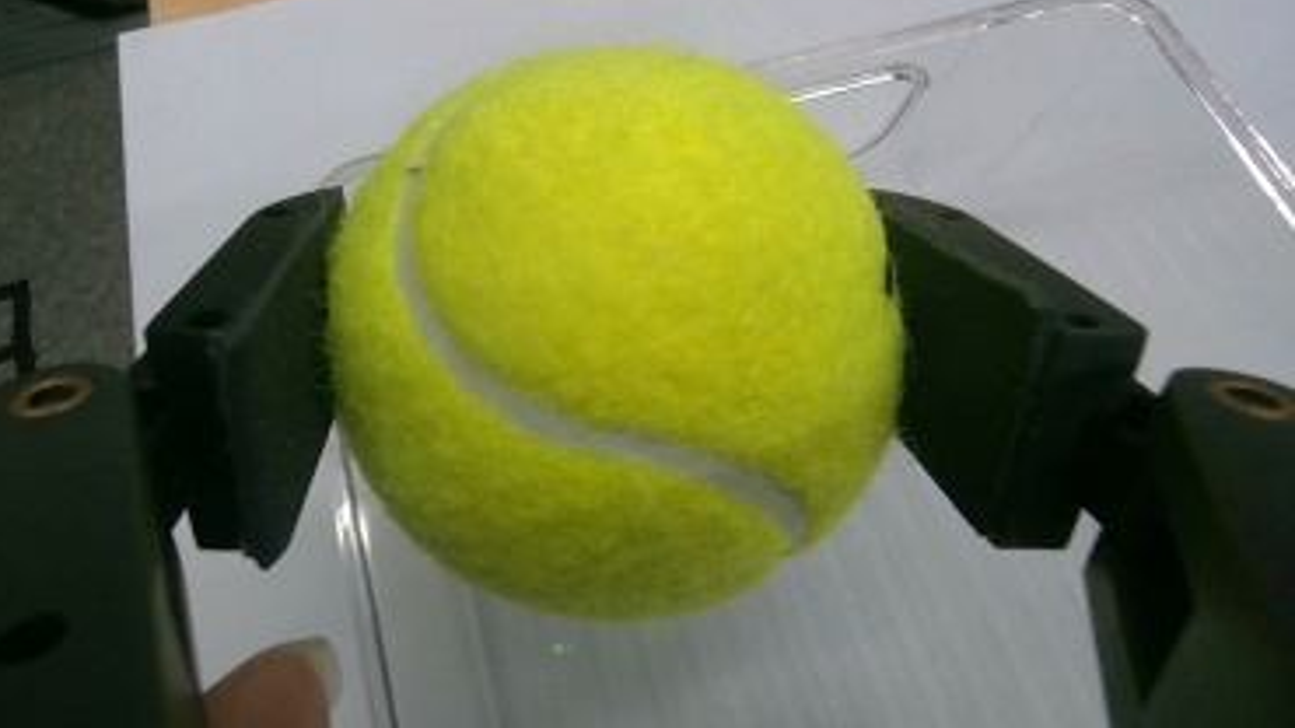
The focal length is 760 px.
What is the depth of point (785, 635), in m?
0.17
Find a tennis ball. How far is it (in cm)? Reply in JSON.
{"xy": [617, 330], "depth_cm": 7.8}
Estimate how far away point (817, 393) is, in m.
0.08
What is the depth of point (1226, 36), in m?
0.23
